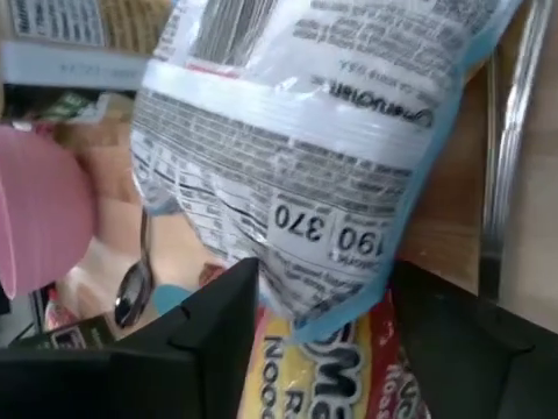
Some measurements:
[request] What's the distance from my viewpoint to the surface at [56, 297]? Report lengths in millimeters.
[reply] 466
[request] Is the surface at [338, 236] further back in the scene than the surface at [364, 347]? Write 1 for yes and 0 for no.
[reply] 0
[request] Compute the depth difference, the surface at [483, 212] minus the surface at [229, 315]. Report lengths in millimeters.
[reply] 29
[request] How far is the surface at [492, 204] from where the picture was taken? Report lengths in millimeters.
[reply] 101
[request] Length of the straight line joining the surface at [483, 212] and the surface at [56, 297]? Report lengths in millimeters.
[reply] 501
